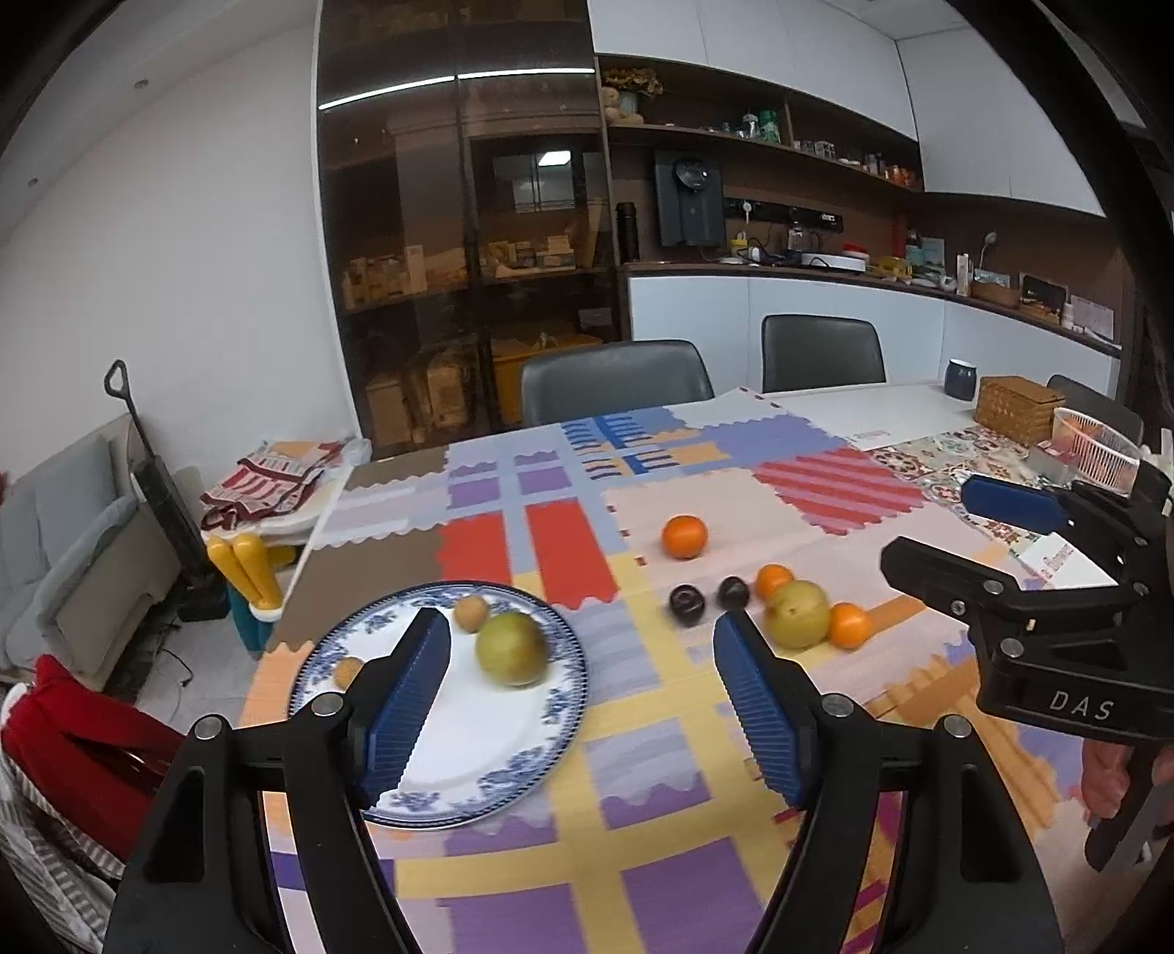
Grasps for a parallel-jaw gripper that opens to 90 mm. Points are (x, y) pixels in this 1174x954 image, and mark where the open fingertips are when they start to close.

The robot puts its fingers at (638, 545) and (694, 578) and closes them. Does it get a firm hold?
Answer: No

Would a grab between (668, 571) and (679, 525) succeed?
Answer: Yes

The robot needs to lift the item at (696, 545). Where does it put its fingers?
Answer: [[658, 540], [713, 547]]

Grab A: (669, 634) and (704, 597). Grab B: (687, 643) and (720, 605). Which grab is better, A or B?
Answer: A

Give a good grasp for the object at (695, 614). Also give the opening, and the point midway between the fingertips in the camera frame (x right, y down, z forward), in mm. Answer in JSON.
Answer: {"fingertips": [[645, 597], [733, 627]], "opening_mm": 74, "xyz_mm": [80, 85, 326]}

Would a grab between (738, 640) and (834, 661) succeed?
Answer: No

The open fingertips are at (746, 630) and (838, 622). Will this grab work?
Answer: Yes

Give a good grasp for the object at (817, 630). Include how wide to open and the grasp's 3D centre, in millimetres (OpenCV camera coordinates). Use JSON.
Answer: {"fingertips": [[749, 615], [839, 638]], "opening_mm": 69, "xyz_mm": [150, 90, 286]}

